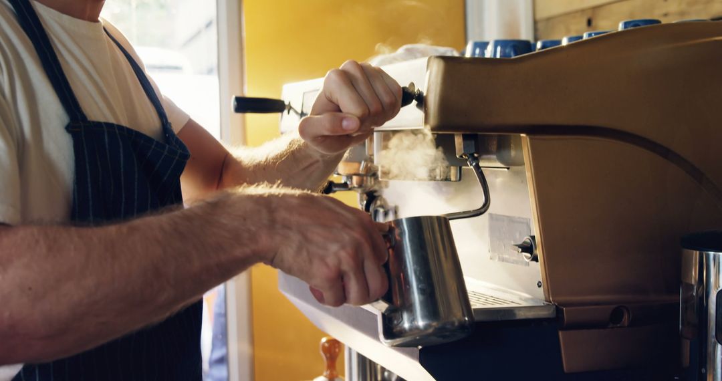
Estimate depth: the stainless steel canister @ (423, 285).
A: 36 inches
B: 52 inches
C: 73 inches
A

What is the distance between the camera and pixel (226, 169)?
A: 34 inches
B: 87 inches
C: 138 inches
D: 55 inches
D

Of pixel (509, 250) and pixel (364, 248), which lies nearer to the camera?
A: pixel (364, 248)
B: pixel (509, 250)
A

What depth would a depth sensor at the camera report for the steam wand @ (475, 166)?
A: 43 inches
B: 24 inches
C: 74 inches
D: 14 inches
A

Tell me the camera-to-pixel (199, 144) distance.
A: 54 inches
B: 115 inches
A

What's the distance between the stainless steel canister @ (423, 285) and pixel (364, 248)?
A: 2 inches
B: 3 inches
B

